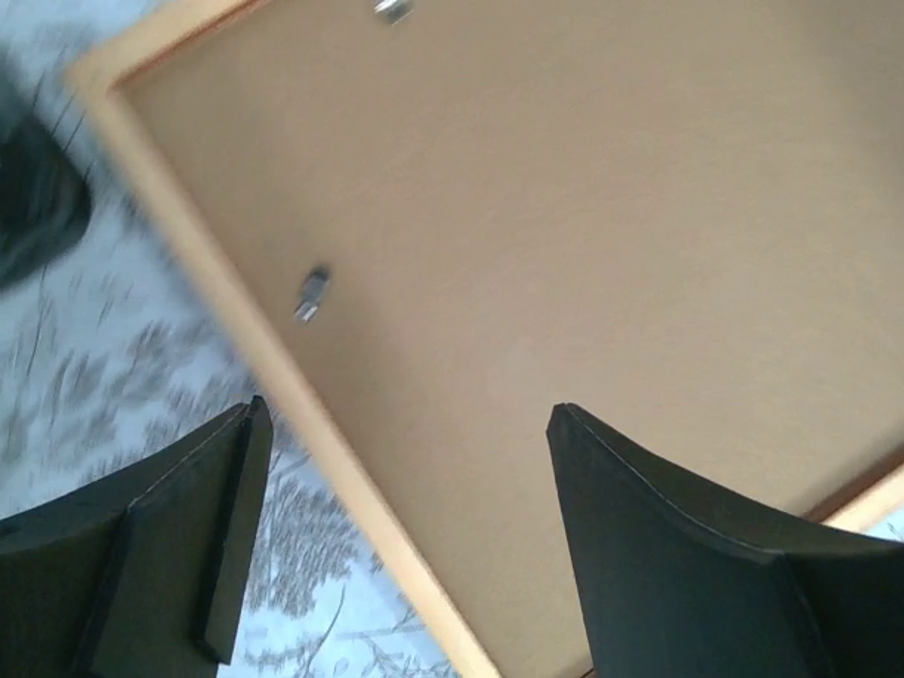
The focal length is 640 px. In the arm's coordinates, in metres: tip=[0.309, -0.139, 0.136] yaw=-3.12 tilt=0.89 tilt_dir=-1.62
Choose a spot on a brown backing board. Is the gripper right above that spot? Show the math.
Brown backing board: at (653, 185)
Going straight down, the gripper lands at: (390, 379)
Gap right in the picture ≈ 0.110 m
Gap up in the picture ≈ 0.081 m
Picture right, in the arm's axes = (cos(yaw), sin(yaw)) = (cos(-3.12), sin(-3.12)) = (-1.000, -0.022)
Picture up, in the arm's axes = (-sin(yaw), cos(yaw)) = (0.022, -1.000)
Move = gap right × picture right + gap up × picture up = 0.110 × (-1.000, -0.022) + 0.081 × (0.022, -1.000) = (-0.108, -0.083) m
New position = tip + move = (0.309, -0.139) + (-0.108, -0.083) = (0.201, -0.222) m
Length of the move = √((-0.108)² + (-0.083)²) = 0.136 m
Lined up (within 0.02 m)? 0.136 ≥ 0.02, so no
